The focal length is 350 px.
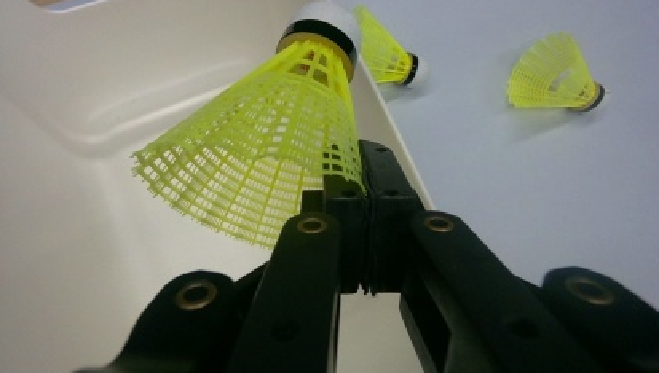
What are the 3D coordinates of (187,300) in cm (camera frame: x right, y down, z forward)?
(-2.5, 2.0, 6.2)

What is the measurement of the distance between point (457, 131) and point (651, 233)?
0.622 ft

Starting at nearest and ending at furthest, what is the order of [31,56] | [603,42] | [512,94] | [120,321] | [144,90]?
1. [31,56]
2. [120,321]
3. [144,90]
4. [512,94]
5. [603,42]

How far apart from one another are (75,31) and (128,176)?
0.337ft

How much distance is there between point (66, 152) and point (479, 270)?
30.7cm

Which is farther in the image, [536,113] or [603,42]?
[603,42]

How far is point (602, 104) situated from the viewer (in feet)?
1.064

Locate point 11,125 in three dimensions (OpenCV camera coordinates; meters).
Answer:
(-0.218, -0.042, 0.237)

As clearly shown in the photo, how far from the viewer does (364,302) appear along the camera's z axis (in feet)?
0.858

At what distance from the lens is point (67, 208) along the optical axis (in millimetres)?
255

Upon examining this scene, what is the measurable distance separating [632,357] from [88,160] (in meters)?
0.318

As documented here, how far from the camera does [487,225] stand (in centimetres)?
28.6

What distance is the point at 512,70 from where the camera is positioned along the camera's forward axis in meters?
0.319

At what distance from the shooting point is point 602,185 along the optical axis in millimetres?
304

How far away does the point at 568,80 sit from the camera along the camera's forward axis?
0.945 ft

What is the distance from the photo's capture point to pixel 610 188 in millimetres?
304

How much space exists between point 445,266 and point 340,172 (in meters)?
0.041

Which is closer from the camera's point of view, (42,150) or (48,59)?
(48,59)

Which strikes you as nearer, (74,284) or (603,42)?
(74,284)

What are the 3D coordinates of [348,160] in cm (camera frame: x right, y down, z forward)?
(0.5, -0.7, 9.9)

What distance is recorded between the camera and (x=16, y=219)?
0.821 ft

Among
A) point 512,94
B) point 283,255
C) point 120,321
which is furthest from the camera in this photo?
point 512,94

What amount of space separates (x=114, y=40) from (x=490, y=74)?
310 millimetres
